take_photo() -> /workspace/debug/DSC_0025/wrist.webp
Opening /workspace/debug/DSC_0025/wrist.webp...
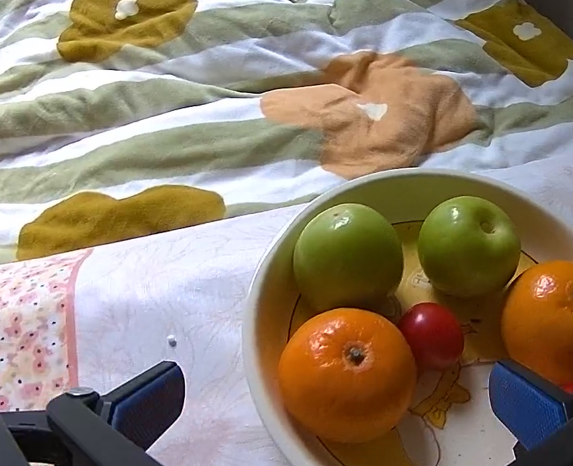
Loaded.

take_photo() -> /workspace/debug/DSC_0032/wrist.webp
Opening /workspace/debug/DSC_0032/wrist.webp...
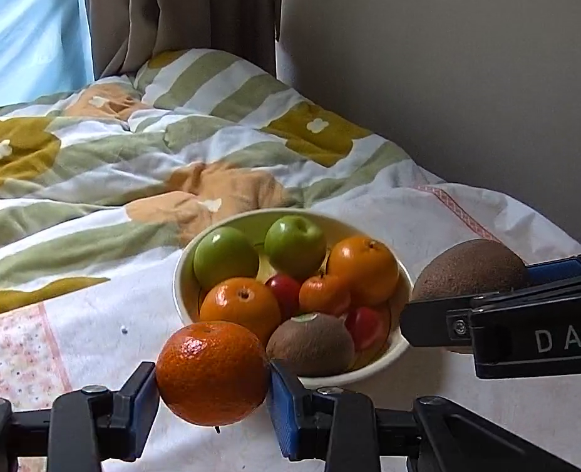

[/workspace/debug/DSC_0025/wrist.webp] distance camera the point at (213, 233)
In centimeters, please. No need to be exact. 31 centimetres
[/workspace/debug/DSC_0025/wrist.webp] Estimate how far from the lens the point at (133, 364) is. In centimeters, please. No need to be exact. 25 centimetres
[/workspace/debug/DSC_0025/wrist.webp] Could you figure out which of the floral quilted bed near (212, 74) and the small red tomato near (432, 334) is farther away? the floral quilted bed
